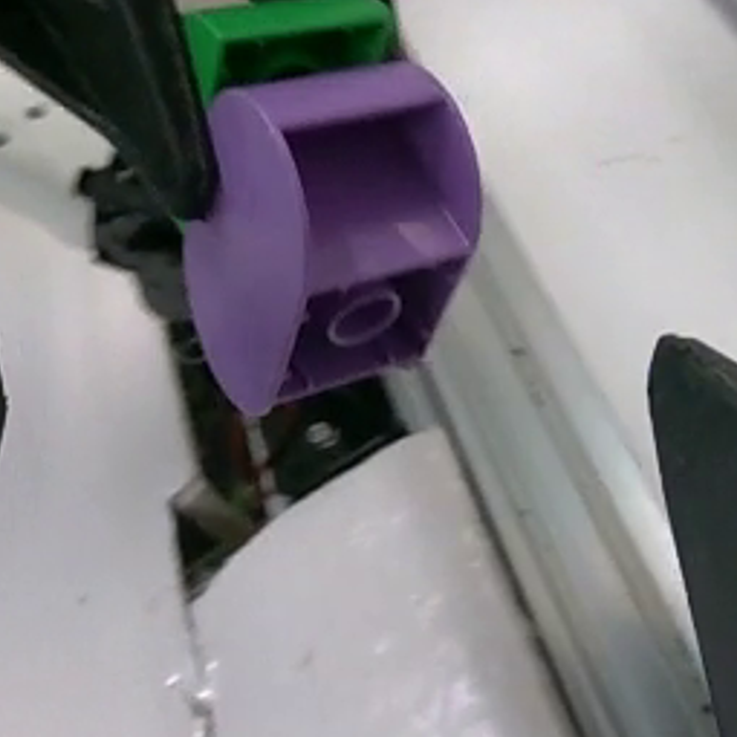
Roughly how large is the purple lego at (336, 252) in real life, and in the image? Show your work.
Real span ≈ 5.2 cm
Edge pixels: (307, 76), (358, 378)
Span in the image = √((358 - 307)² + (378 - 76)²) = 306 px
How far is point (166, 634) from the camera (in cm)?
52.8
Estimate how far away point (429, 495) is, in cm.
47.9
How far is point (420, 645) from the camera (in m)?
0.445
